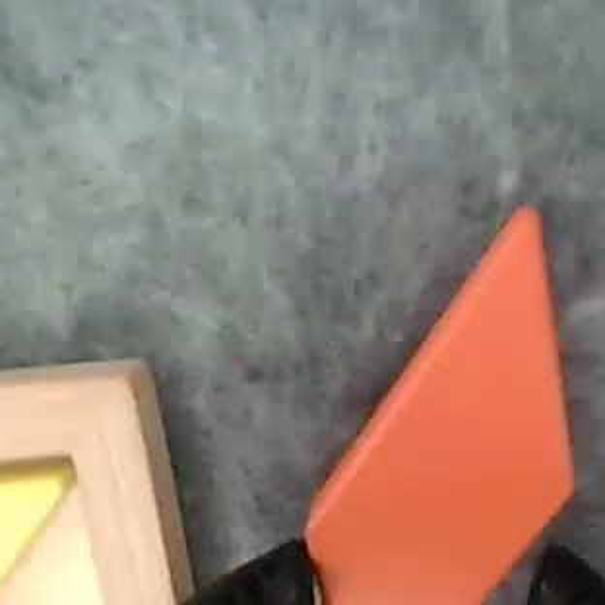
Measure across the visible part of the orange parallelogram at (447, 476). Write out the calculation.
Physical size ≈ 2.5 cm
Edge pixels: (368, 422), (536, 538)
Size in the image = sqrt((536 - 368)^2 + (538 - 422)^2) = 204 px
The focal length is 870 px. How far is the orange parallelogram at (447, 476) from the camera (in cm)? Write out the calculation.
Depth = focal length * physical size / size in the image = 870 * 2.5 / 204 = 10.7 cm
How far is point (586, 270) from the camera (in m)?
0.107
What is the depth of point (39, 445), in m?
0.108
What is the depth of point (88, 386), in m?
0.105
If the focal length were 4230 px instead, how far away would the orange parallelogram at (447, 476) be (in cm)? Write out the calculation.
Depth = focal length * physical size / size in the image = 4230 * 2.5 / 204 = 51.8 cm
